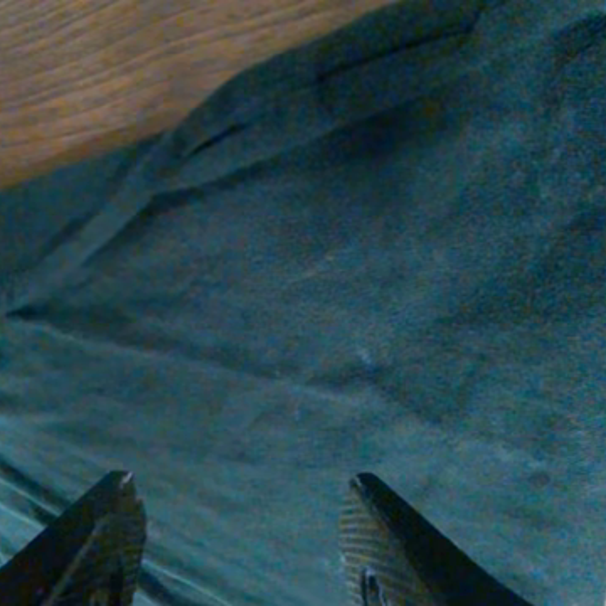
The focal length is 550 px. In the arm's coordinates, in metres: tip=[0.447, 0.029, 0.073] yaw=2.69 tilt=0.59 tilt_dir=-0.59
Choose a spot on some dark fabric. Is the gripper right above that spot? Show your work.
Dark fabric: at (372, 278)
Where the gripper would land: (395, 343)
Gap right in the picture ≈ -0.008 m
Gap up in the picture ≈ 0.017 m
Picture right, in the arm's axes = (cos(yaw), sin(yaw)) = (cos(2.69), sin(2.69)) = (-0.900, 0.436)
Picture up, in the arm's axes = (-sin(yaw), cos(yaw)) = (-0.436, -0.900)
Move = gap right × picture right + gap up × picture up = -0.008 × (-0.900, 0.436) + 0.017 × (-0.436, -0.900) = (0.000, -0.019) m
Target = tip + move = (0.447, 0.029) + (0.000, -0.019) = (0.447, 0.010) m
Distance to move = √(0.000² + (-0.019)²) = 0.019 m
Lined up (within 0.02 m)? 0.019 < 0.02, so yes
